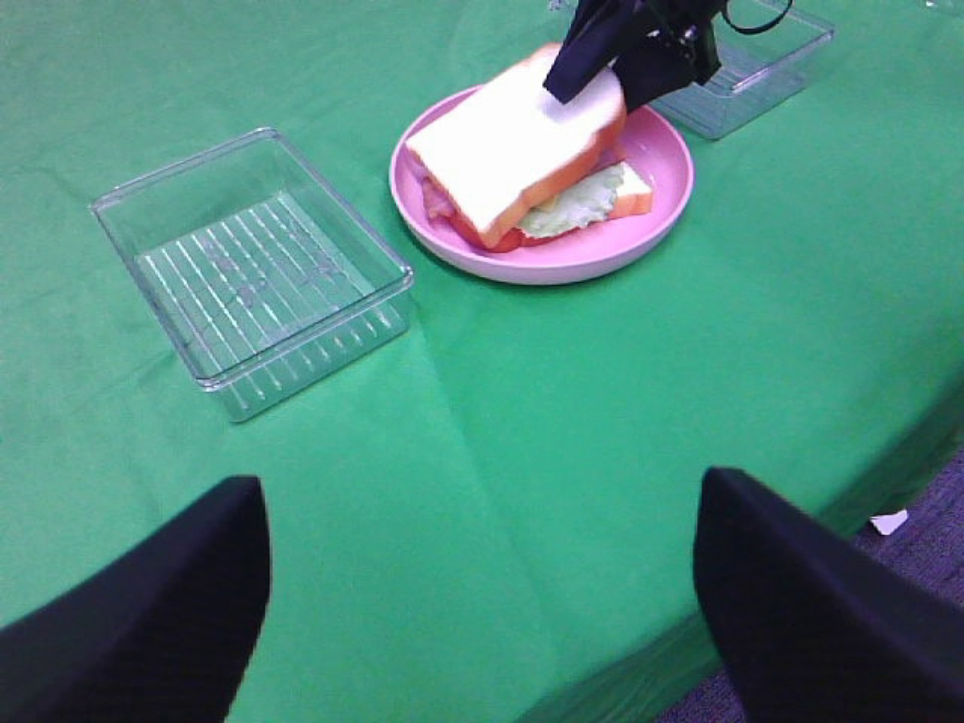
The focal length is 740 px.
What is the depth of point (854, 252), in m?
0.500
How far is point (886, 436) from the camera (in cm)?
41.5
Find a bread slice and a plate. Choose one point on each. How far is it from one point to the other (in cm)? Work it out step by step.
Bread slice: at (509, 146), depth ≈ 49.2 cm
Plate: at (591, 252), depth ≈ 49.9 cm
Difference in the image plane ≈ 8.8 cm
Depth difference = 49.9 - 49.2 = 0.7 cm
Total distance = sqrt(difference in the image plane^2 + depth difference^2) = sqrt(8.8^2 + 0.7^2) = 8.8 cm
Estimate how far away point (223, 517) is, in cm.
10.0
